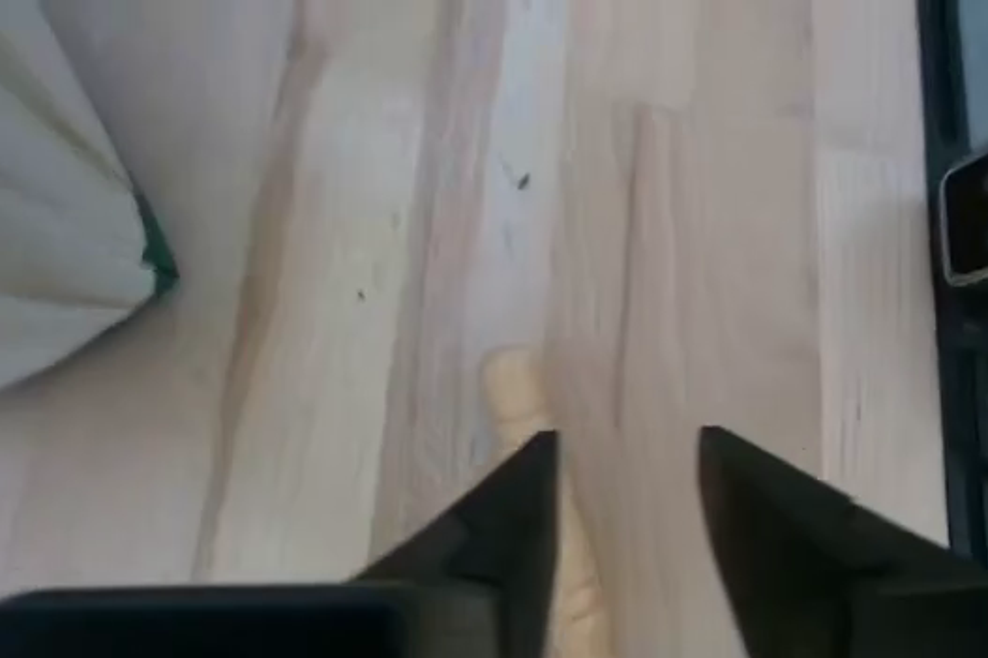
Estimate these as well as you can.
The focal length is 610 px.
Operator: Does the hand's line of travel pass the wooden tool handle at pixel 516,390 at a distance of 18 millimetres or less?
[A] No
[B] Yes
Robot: A
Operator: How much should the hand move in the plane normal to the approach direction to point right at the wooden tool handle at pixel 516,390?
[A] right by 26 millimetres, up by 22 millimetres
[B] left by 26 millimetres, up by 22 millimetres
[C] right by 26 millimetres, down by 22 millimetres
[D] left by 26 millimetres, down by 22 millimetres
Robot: D
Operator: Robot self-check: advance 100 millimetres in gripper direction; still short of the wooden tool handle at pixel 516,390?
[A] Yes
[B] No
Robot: B
